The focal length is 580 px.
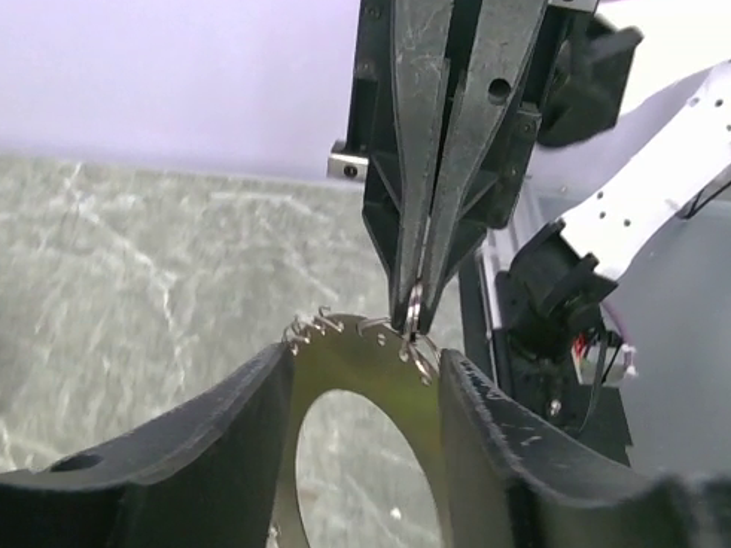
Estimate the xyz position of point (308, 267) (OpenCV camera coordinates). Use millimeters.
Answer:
(-64, -7, 675)

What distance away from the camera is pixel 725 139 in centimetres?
43.2

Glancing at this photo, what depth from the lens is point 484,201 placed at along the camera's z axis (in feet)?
0.745

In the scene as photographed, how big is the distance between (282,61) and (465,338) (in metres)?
0.392

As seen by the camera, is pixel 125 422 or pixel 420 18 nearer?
pixel 420 18

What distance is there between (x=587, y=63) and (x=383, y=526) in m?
0.383

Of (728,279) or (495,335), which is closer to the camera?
(495,335)

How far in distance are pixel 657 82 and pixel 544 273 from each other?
210mm

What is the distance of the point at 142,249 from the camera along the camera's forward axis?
2.204ft

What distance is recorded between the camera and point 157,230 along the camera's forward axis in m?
0.694

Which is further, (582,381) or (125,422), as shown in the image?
(582,381)

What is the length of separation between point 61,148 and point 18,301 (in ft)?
0.943

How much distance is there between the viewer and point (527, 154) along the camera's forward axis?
0.222m

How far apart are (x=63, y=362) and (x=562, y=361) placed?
1.616 ft

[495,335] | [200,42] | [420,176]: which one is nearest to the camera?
[420,176]

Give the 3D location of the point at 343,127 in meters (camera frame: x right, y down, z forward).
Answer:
(-0.028, -0.191, 0.767)

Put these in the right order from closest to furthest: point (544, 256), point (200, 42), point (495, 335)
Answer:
point (544, 256), point (495, 335), point (200, 42)

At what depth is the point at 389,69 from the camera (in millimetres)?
209

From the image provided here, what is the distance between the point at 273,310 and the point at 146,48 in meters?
0.352

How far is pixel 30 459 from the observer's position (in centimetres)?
49.7

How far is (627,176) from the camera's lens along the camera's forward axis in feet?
1.584

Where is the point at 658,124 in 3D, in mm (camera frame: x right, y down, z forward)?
(385, -196, 751)

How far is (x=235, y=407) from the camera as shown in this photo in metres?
0.100
